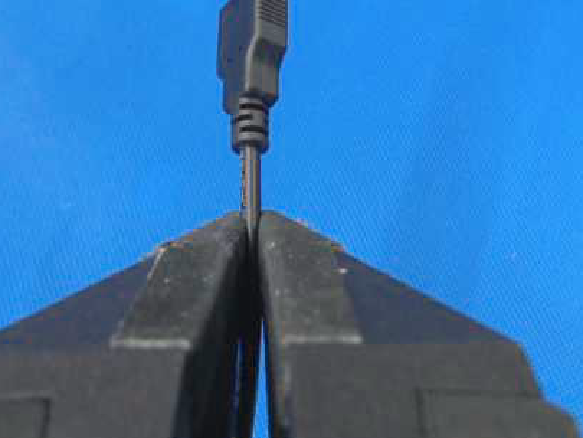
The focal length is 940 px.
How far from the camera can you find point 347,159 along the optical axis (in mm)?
266

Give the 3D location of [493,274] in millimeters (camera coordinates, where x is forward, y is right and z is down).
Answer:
(256, 55, 15)

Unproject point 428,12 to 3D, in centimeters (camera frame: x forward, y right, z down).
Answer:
(29.4, 4.3, -6.5)

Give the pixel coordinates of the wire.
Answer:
(252, 23)

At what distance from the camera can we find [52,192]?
249 mm

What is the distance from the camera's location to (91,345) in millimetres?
97

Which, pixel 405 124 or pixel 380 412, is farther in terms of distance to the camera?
pixel 405 124

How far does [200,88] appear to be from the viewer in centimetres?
27.0

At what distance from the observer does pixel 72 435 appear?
80 millimetres

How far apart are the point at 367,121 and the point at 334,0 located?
4.5 cm

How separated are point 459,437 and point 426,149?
19.7cm

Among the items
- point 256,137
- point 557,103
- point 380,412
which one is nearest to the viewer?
point 380,412

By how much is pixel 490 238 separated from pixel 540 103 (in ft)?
0.167

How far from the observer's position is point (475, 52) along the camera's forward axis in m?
0.290

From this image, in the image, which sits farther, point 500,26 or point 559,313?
point 500,26

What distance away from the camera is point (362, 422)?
0.266 ft

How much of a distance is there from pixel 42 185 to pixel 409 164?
10.2 cm

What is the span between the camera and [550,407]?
3.27 inches
